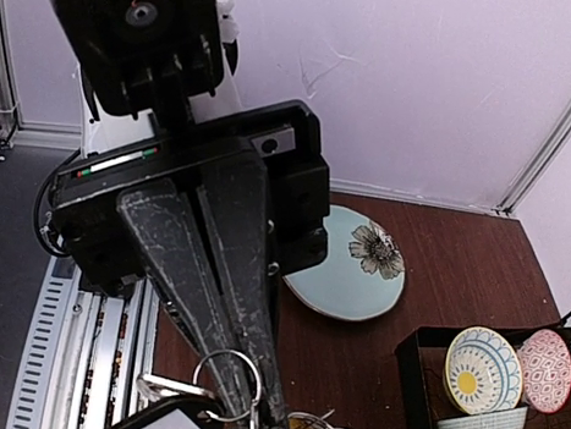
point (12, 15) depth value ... 47 cm.
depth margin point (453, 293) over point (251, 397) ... 52 cm.
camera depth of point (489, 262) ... 69 cm.
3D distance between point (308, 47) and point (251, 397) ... 57 cm.
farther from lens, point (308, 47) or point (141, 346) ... Point (308, 47).
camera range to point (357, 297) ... 56 cm.
